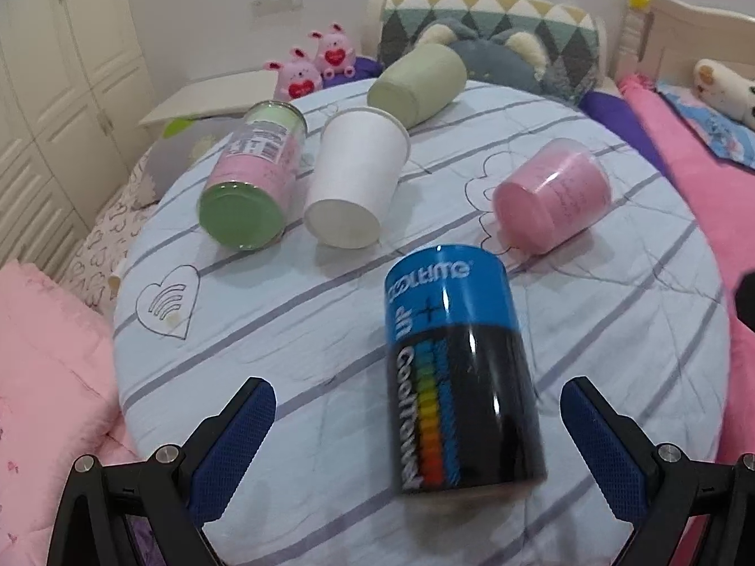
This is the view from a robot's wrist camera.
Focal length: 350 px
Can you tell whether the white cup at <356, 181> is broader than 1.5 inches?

yes

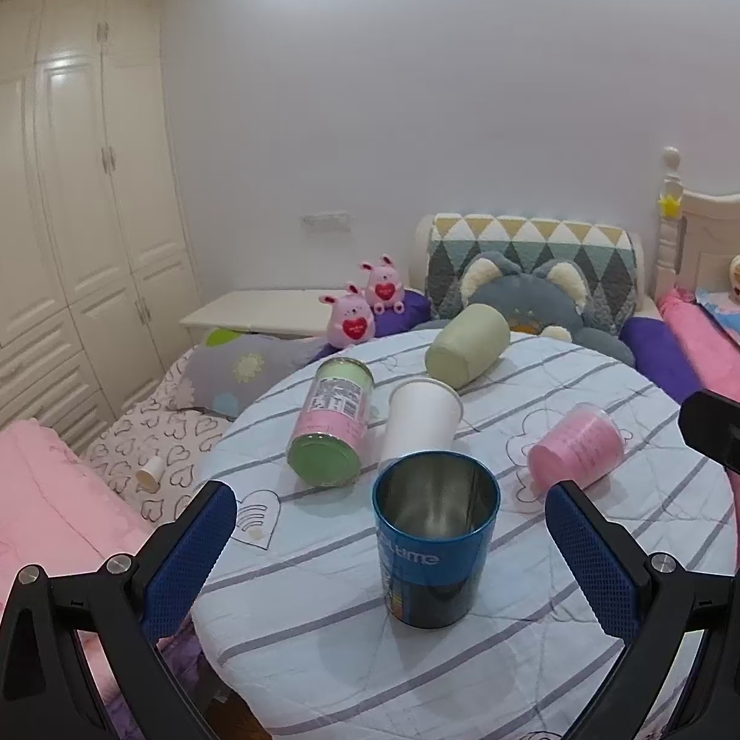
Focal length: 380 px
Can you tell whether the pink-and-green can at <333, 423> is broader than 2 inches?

yes

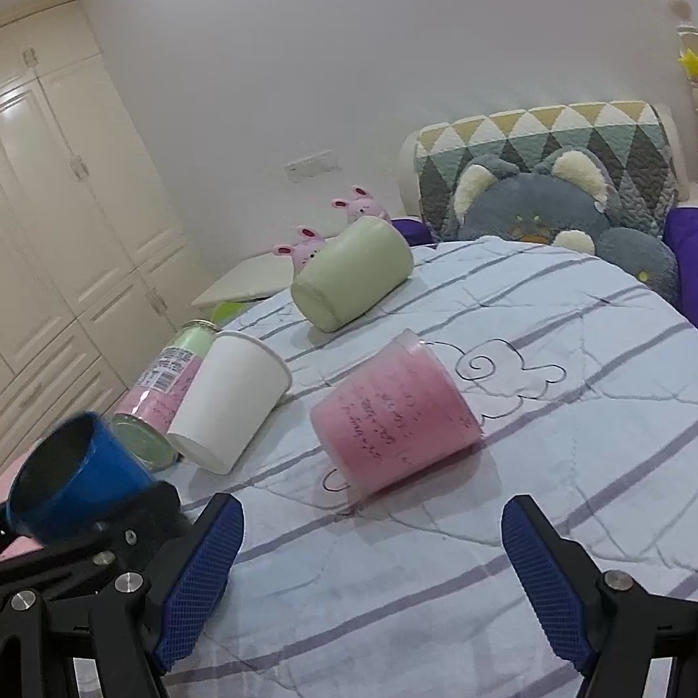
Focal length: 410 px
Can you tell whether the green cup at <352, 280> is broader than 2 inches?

yes

